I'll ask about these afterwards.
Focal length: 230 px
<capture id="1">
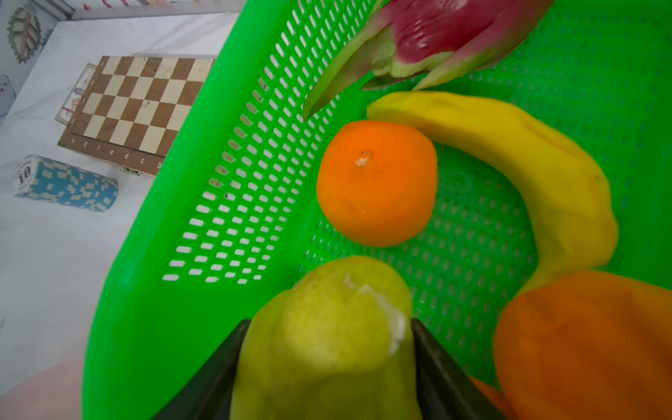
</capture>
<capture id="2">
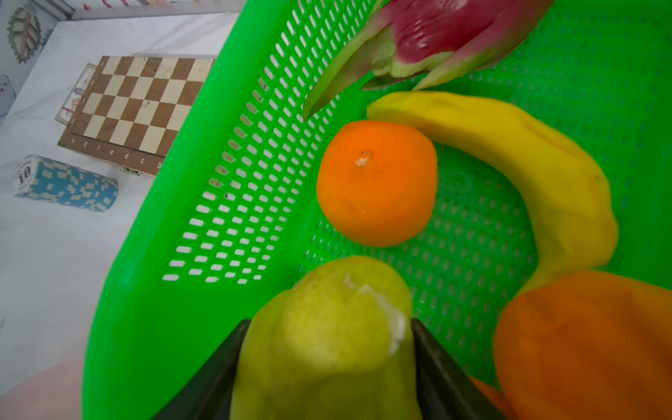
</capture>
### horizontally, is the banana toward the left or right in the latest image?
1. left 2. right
2.

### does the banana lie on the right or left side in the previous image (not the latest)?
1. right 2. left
1.

